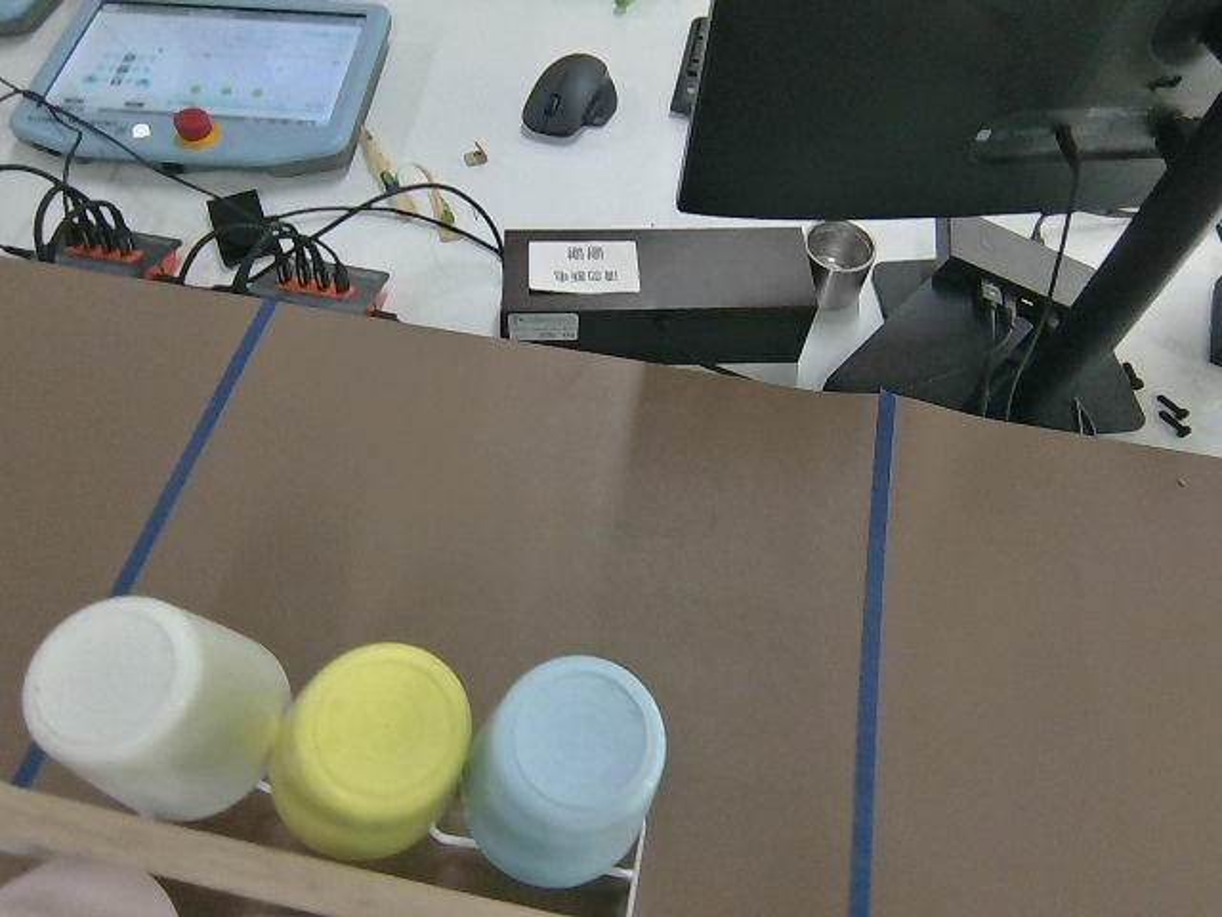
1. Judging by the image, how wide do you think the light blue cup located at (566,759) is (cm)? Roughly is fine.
Roughly 6 cm
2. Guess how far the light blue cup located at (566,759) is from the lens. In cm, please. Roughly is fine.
Roughly 28 cm
